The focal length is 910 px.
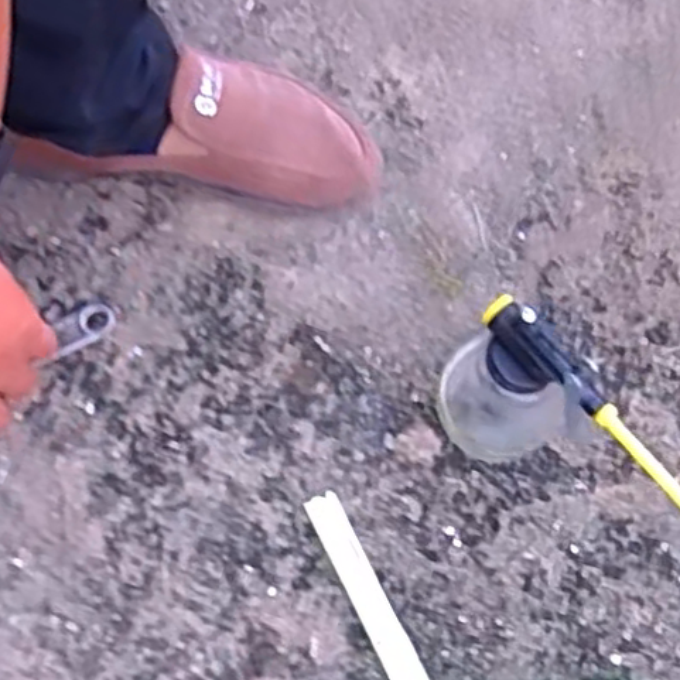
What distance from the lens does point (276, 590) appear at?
56.8 centimetres

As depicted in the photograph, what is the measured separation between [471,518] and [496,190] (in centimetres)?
23.3

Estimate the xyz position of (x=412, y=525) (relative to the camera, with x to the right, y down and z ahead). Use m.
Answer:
(0.046, 0.116, 0.575)

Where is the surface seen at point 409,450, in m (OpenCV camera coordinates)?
(0.045, 0.071, 0.588)

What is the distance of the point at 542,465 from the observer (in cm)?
57.9

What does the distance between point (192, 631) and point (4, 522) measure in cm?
13.7

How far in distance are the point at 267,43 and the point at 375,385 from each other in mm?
280

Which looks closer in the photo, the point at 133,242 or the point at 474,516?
the point at 474,516

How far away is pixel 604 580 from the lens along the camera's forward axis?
55.6cm

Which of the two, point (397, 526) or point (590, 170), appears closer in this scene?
point (397, 526)

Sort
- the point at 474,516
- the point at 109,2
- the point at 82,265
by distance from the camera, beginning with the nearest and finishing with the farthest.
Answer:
the point at 109,2 < the point at 474,516 < the point at 82,265

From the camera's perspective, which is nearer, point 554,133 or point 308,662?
point 308,662

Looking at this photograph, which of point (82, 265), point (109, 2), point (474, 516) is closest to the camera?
point (109, 2)

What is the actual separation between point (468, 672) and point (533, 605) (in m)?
0.06

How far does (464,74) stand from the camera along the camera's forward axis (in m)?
0.68

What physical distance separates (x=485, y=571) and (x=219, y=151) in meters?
0.32

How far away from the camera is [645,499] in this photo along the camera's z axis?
1.862 ft

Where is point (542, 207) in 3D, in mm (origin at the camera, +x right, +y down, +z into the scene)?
(144, -94, 637)

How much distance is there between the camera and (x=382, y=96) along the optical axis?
674 mm

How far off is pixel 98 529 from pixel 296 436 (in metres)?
0.13

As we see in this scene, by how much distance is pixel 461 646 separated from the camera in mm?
551

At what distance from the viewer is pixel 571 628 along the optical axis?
54.9 centimetres

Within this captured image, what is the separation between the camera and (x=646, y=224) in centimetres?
62.3
